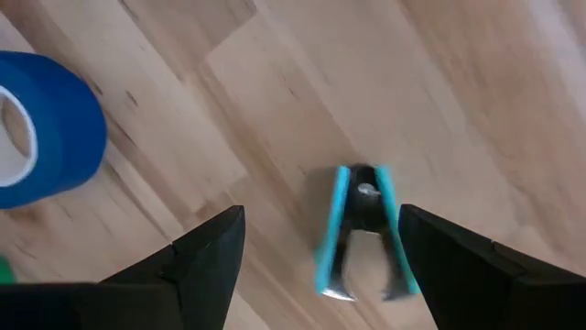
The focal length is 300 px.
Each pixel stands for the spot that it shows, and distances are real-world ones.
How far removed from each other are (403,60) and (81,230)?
0.170m

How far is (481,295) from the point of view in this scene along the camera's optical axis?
6.6cm

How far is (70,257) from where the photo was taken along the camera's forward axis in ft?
0.499

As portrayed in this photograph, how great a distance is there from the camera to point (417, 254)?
9.3 cm

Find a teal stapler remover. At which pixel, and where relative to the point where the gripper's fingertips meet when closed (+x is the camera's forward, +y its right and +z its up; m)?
[362, 230], offset (0.013, 0.016, -0.008)

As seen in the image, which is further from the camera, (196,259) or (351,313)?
(351,313)

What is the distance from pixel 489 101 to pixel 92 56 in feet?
0.538

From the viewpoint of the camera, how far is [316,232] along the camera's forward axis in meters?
0.135

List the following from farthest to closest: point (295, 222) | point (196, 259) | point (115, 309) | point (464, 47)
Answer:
1. point (295, 222)
2. point (464, 47)
3. point (196, 259)
4. point (115, 309)

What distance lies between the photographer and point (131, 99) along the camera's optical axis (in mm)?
128

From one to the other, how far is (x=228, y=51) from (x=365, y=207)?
84 mm

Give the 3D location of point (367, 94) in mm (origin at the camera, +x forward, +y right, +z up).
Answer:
(119, 28, 28)

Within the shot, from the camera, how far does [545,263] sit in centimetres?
6.4

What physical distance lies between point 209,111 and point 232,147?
0.018 metres

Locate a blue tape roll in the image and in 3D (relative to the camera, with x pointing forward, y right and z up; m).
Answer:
(37,129), at (0.108, -0.097, 0.013)

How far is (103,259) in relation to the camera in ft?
0.494

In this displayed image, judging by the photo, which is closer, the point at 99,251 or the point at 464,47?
the point at 464,47

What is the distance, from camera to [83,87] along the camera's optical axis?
0.410 feet

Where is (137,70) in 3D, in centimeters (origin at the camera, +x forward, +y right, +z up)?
(12.5, -6.8, 4.0)
